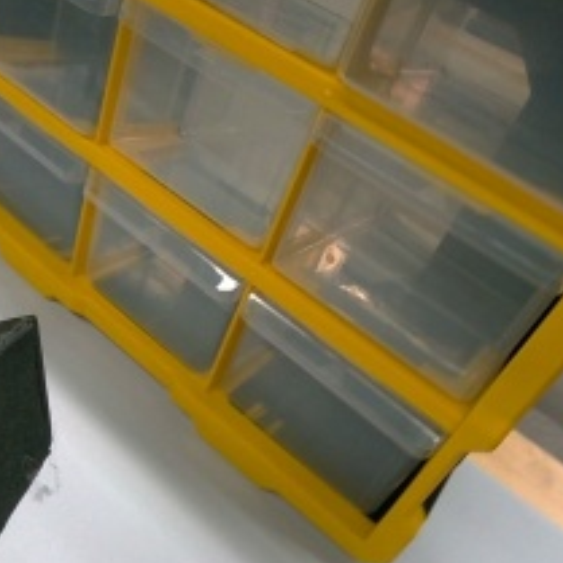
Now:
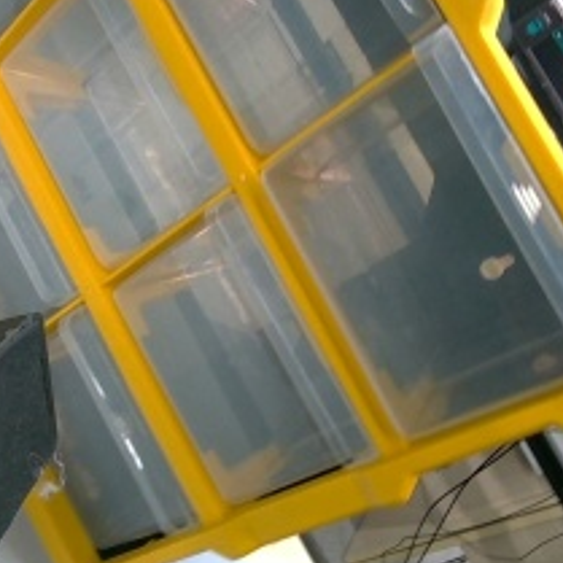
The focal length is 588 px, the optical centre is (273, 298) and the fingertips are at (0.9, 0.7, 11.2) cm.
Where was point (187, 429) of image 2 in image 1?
[405, 360]
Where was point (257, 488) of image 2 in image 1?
[485, 371]
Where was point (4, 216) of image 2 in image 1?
[165, 254]
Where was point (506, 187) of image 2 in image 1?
out of view
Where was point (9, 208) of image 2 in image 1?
[162, 242]
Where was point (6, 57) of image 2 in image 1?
[110, 133]
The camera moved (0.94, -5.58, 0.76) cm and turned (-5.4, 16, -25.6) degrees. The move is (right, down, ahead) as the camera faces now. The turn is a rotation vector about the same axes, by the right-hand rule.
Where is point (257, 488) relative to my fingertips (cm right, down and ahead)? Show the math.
In image 1: (485, 371)
Lens distortion: small
Corrected for the turn = (485, 371) rotated by (5.4, -16, 25.6) degrees = (279, 359)
Disparity in y = 359 - 488 = -129 px
Pixels from centre = 359 - 298 = 61 px
Depth = (focal length * move down - pixels from centre * move ahead) / disparity = (588 * (-5.58) - 61 * 0.76) / (-129) = (-3281.04 - 46.36) / (-129) = -3327.4 / (-129) = 25.8 cm
Right of the camera = (x - centre x) * depth / focal length = (257 - 273) * 25.8 / 588 = -0.7 cm
Down from the camera = (y - centre y) * depth / focal length = (488 - 298) * 25.8 / 588 = 8.3 cm
Offset = (right, down, depth) - fingertips = (-0.7, 8.3, 25.8) - (0.9, 0.7, 11.2) = (-1.6, 7.6, 14.6) cm
Between the fingers? no
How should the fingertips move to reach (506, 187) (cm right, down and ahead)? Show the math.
In image 1: out of view, so can't triangulate
Depth ~ 17.9 cm
Right of the camera = (x - centre x) * depth / focal length = (506 - 273) * 17.9 / 588 = 7.1 cm
Down from the camera = (y - centre y) * depth / focal length = (187 - 298) * 17.9 / 588 = -3.4 cm
Offset = (right, down, depth) - fingertips = (7.1, -3.4, 17.9) - (0.9, 0.7, 11.2) = (6.2, -4.1, 6.7) cm
Between the fingers? no
